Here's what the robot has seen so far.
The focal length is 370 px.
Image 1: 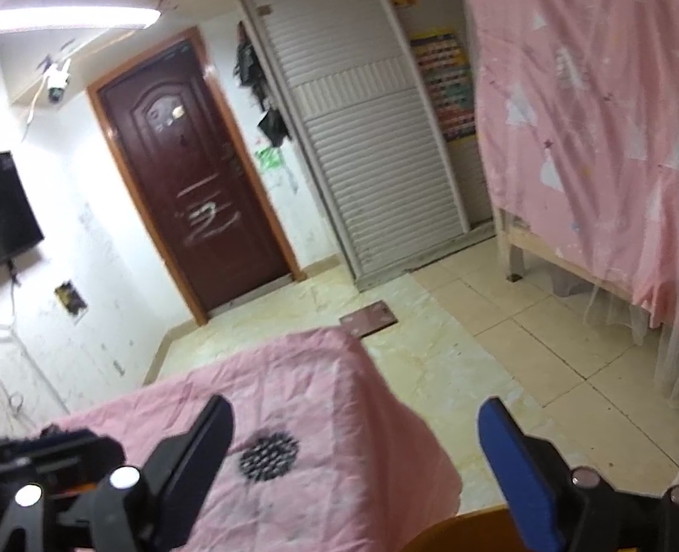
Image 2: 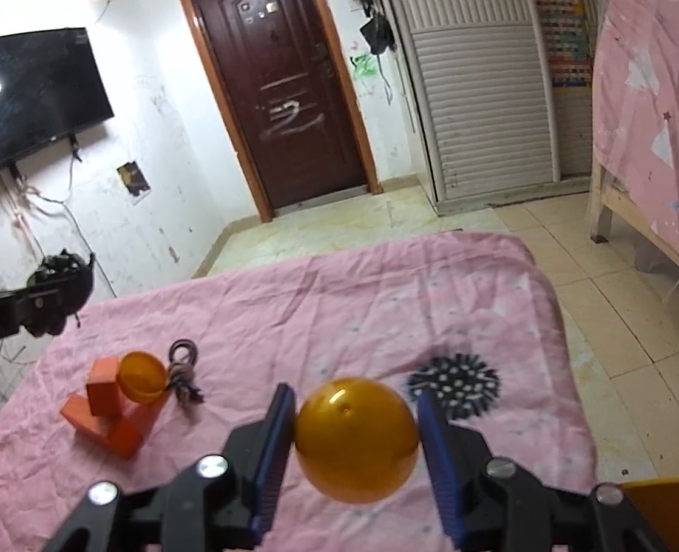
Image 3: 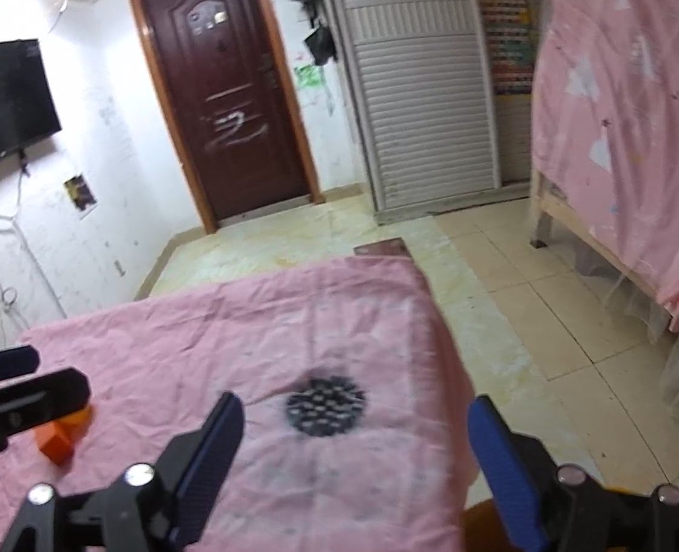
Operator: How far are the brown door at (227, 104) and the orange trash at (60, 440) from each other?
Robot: 2.56m
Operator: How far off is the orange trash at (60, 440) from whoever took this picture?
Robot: 0.21m
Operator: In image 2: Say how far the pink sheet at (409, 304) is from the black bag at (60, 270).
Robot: 0.24m
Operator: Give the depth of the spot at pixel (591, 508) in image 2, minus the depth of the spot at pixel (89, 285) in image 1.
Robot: -1.86m
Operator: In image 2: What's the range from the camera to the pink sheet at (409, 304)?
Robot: 0.26m
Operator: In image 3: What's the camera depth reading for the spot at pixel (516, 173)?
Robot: 2.07m
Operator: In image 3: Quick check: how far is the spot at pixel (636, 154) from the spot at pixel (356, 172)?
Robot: 1.93m
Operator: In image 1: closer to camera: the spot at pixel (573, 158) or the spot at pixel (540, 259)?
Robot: The spot at pixel (573, 158)
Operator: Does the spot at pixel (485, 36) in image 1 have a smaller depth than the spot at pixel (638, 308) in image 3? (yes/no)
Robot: No
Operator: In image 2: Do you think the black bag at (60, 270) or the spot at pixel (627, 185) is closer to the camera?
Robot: The black bag at (60, 270)
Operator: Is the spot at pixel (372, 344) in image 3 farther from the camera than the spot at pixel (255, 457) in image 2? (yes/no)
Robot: Yes
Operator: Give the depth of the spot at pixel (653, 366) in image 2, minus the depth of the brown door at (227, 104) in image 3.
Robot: -1.48m
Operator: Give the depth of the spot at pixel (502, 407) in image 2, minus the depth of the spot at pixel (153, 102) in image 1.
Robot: -2.09m
